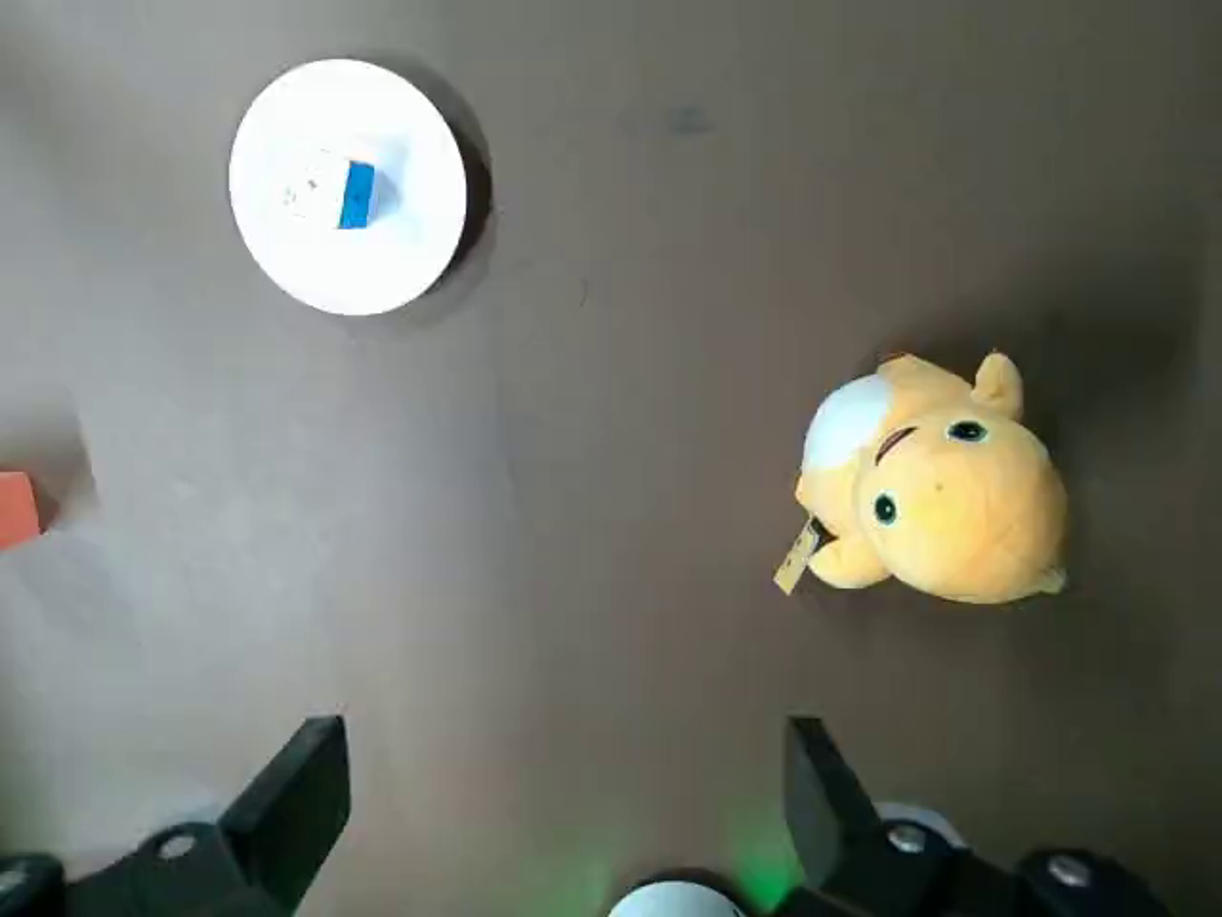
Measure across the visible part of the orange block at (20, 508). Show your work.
Real span ≈ 6.2 cm
Endpoints: (20, 472), (20, 543)
Apparent span = 543 - 472 = 71 px
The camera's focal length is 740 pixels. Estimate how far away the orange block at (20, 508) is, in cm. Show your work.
Distance = focal length * real span / apparent span = 740 * 6.2 / 71 = 64.6 cm
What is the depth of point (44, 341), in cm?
61.9
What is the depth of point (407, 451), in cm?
62.2
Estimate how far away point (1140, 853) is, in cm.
67.2
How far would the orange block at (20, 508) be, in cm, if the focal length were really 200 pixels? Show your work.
Distance = focal length * real span / apparent span = 200 * 6.2 / 71 = 17.5 cm
